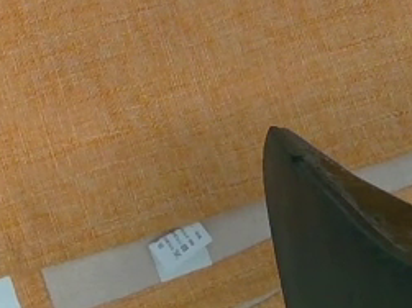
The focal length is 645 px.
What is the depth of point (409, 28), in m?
0.30
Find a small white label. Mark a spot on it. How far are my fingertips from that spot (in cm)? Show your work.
Where the fingertips would meet: at (123, 135), depth ≈ 15.0 cm
Small white label: at (181, 251), depth ≈ 30.1 cm
Ahead = object depth − fingertip depth = 30.1 − 15.0 = 15.1 cm
Right of the fingertips ≈ 2.2 cm
Down from the fingertips ≈ 7.1 cm
Distance = √(ahead² + right² + down²) = √(15.1² + 2.2² + 7.1²) = 16.8 cm
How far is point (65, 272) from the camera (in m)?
0.30
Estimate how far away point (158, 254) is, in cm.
30.2
